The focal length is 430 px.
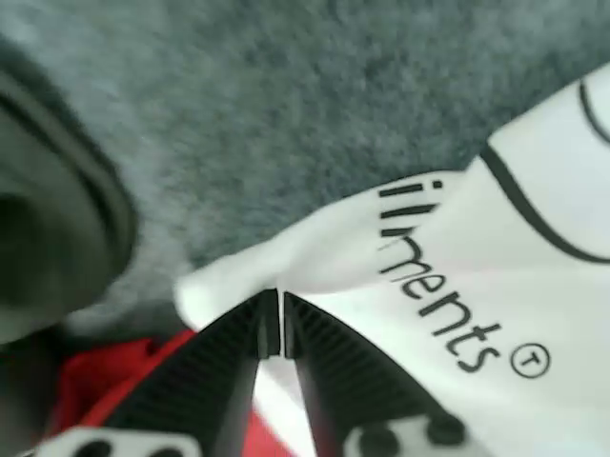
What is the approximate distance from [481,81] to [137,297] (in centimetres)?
12.3

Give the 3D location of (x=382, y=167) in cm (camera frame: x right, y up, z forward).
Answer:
(2.3, 1.8, 12.5)

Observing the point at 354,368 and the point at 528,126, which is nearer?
the point at 354,368

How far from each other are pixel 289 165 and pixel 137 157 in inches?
1.71

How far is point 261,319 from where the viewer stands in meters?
0.119

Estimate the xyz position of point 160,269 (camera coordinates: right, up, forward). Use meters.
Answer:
(-0.046, -0.013, 0.138)

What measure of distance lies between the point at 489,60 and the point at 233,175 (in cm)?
7.6

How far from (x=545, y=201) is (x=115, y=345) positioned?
144 millimetres

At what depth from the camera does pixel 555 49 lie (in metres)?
0.112

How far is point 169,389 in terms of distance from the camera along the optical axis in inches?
3.51

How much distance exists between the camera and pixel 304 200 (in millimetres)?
129

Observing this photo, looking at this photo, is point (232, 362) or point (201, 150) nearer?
point (232, 362)

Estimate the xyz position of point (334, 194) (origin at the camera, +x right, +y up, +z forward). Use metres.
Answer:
(0.009, 0.010, 0.128)

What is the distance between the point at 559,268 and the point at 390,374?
0.251 ft

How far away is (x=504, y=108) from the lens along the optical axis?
118mm

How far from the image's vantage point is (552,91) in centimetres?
11.6

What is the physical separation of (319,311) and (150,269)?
0.189 feet

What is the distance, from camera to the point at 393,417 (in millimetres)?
82

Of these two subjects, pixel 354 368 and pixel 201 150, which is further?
pixel 201 150

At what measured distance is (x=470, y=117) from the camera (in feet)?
0.391

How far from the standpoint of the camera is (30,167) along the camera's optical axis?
113mm
